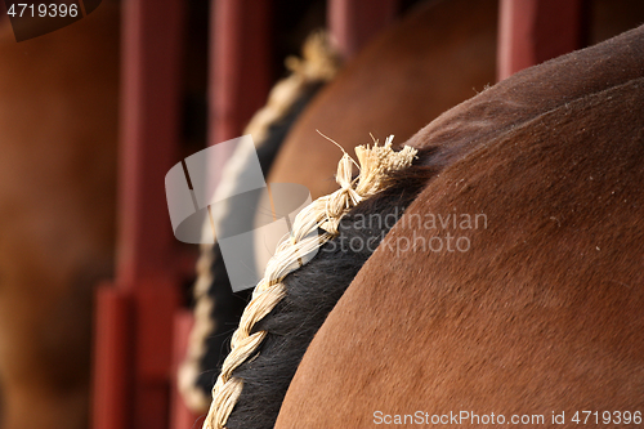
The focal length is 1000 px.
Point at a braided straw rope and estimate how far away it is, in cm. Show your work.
Location: (235, 170)
Opposite edges: (180, 392), (317, 31)
Apparent size = sqrt((317 - 180)^2 + (392 - 31)^2) = 386 px
Actual size: about 43.0 cm
Depth = focal length * actual size / apparent size = 1000 * 43.0 / 386 = 111.4 cm
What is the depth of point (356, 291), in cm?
54.0
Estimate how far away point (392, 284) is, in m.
0.529
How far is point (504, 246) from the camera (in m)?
0.508
